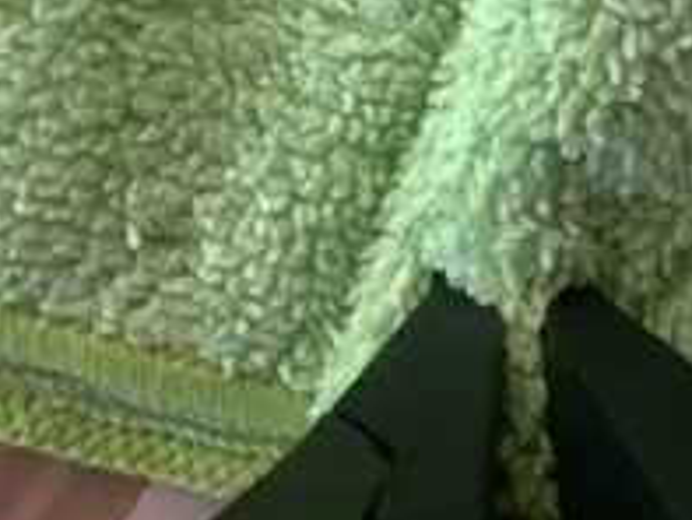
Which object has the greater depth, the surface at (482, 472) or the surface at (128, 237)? the surface at (128, 237)
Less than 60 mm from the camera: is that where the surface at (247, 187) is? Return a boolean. false
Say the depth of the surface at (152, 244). ~122 mm
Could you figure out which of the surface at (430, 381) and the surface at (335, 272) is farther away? the surface at (335, 272)
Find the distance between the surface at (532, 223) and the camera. ~104 mm
